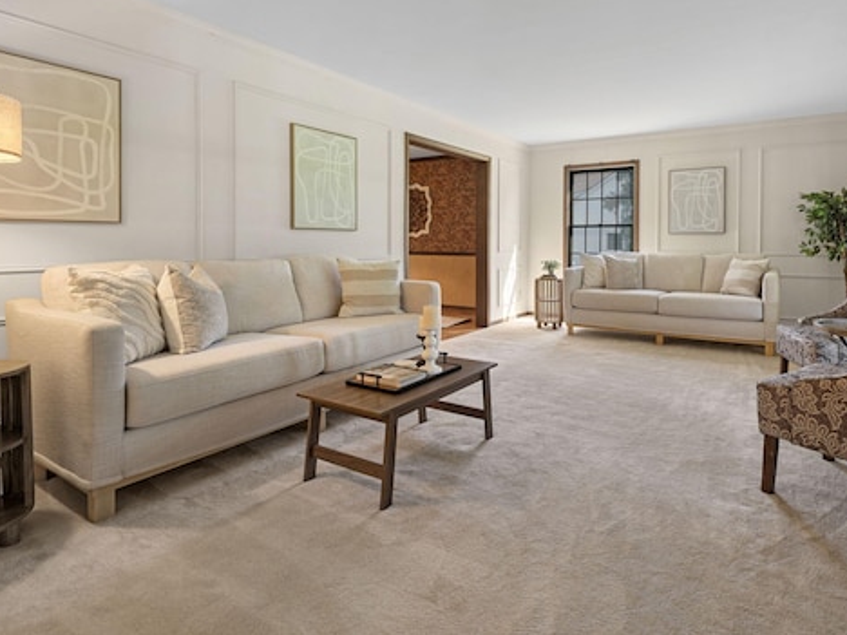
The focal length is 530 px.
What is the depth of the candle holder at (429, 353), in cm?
263.1
